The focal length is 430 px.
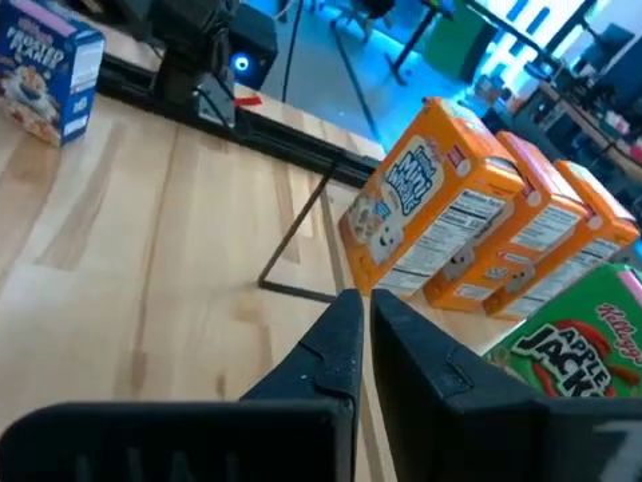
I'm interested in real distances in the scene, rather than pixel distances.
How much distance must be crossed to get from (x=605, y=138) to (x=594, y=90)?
0.726 metres

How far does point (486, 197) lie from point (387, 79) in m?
4.295

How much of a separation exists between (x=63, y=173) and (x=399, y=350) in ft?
1.508

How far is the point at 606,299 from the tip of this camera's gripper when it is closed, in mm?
176

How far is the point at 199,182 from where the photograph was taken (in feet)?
1.742

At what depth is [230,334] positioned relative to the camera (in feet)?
1.332

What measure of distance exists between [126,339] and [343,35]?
4.672 meters

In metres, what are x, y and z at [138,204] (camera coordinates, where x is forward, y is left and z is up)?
(0.459, 0.191, 0.039)

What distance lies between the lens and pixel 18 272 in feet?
1.143

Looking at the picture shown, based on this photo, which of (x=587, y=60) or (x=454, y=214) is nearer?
(x=454, y=214)

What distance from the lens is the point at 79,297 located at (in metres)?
0.358

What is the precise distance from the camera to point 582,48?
3775mm

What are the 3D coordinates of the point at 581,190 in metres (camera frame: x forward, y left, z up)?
(0.316, -0.193, 0.037)

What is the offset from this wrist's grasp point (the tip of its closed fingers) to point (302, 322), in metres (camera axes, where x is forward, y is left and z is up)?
(0.351, 0.033, -0.067)

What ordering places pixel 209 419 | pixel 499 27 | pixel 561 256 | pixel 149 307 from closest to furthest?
1. pixel 209 419
2. pixel 561 256
3. pixel 149 307
4. pixel 499 27

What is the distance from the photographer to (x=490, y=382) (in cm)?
6.2

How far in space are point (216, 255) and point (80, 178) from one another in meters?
0.155

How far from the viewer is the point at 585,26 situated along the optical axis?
4.012 m

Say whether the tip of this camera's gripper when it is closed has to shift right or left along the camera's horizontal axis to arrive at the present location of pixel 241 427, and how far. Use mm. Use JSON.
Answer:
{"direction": "left", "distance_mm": 20}

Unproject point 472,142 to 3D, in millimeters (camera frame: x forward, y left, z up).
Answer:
(242, -86, 56)

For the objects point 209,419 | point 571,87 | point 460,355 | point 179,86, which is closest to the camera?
point 209,419

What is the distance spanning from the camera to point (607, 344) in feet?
0.704

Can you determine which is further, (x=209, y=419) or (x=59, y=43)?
(x=59, y=43)

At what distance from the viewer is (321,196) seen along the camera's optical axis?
0.645m

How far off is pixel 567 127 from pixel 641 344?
13.000 feet

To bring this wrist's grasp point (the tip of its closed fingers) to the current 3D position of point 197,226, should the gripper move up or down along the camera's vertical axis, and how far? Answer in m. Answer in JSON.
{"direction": "up", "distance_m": 0.033}

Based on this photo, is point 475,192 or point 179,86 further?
point 179,86
